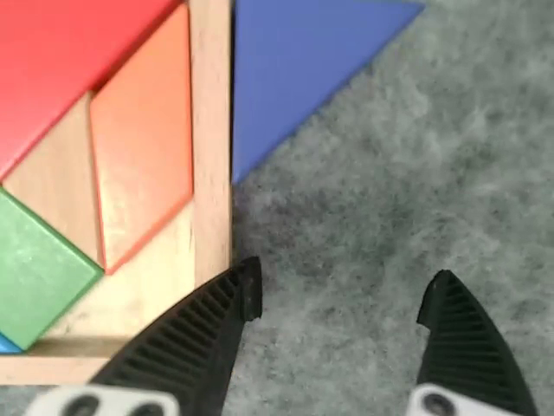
Input: Tell me the distance from the camera to the spot at pixel x=422, y=174. (in centimetres) Just the number.
Output: 12.1
Input: Can you tell me which is farther away, the spot at pixel x=314, y=22 or the spot at pixel x=56, y=295?
Output: spot at pixel x=56, y=295
Input: Give me the range from the camera to the spot at pixel x=398, y=316. (in centimetres) Just the number.
Output: 13.1
Input: Quick one: depth of the spot at pixel x=429, y=356? (in centimetres) Just the number.
Output: 8.8
Input: The spot at pixel x=429, y=356 from the spot at pixel x=56, y=295, distance? (in centimetres) Just the number.
Output: 10.8
Input: the spot at pixel x=54, y=219 further than 6 centimeters from cam
(Y/N)
Output: Y.
